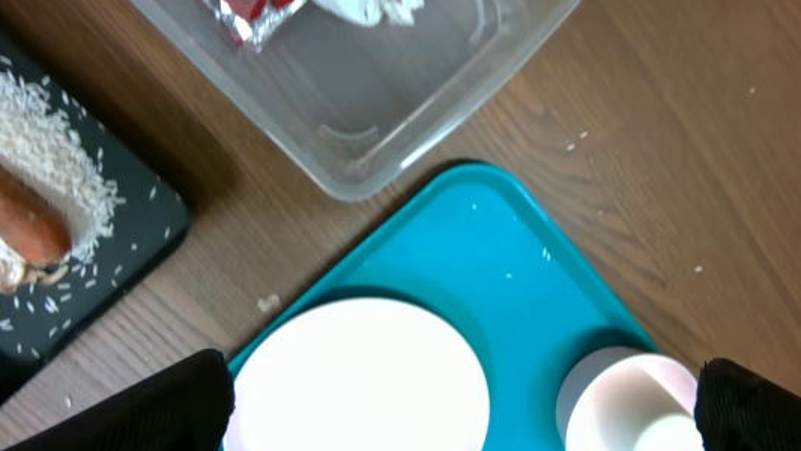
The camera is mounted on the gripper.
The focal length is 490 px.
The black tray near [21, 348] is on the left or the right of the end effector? To center on the black tray near [21, 348], the arm must translate left.
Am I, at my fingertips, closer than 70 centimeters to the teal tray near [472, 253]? yes
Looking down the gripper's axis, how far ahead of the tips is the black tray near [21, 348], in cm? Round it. Measured along the approach axis, the fingertips are short of the black tray near [21, 348] by 16 centimeters.
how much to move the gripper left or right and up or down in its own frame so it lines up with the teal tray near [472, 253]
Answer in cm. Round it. The sideways and vertical offset from the gripper's axis to the teal tray near [472, 253] is 1 centimeter to the right and 12 centimeters down.
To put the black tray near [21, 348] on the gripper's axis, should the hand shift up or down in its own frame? In the tool frame, the vertical direction toward the black tray near [21, 348] is down.
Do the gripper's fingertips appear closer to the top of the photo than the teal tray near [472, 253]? No.
